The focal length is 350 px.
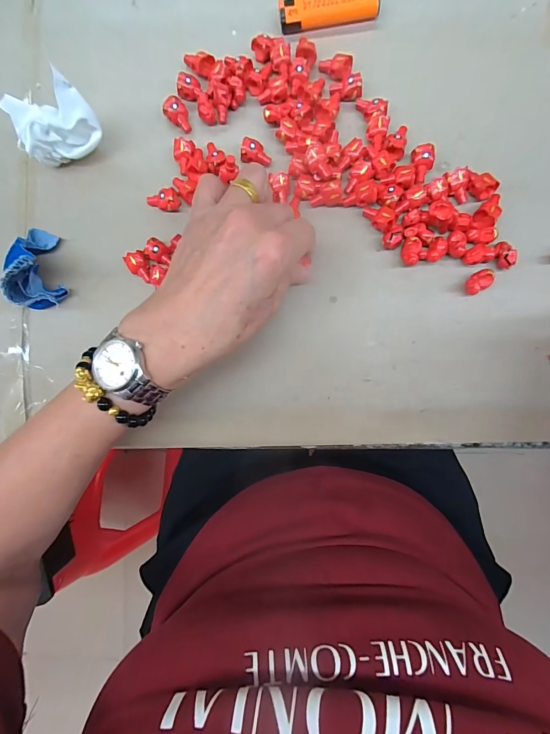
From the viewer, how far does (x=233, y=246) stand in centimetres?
19.5

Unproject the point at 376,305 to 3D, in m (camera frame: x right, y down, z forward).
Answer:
(0.078, -0.048, 0.268)

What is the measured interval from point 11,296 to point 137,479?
33.41 inches

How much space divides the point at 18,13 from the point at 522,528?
1.295 metres

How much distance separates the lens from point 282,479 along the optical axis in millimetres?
322

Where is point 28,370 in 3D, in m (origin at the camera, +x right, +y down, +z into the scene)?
(-0.204, 0.003, 0.287)

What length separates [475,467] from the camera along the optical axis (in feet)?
3.074

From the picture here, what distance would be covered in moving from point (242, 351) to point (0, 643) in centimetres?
22.2

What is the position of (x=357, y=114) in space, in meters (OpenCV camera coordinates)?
(0.066, -0.204, 0.279)

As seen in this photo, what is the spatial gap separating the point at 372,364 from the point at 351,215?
120 millimetres

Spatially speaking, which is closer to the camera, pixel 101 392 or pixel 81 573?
pixel 101 392

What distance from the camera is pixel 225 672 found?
174 mm

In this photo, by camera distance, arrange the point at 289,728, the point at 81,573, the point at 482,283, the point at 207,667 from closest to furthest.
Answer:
the point at 289,728 < the point at 207,667 < the point at 482,283 < the point at 81,573

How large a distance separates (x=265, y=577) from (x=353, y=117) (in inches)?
13.98

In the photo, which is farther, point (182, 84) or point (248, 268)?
point (182, 84)

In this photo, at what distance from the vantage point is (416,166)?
0.263m

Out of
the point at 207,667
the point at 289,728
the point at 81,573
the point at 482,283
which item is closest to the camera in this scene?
the point at 289,728

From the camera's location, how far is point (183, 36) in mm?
302

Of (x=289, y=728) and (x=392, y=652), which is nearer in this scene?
(x=289, y=728)

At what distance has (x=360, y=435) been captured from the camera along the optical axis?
0.895 ft

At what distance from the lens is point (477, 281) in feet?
0.830

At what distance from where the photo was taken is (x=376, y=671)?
0.569ft
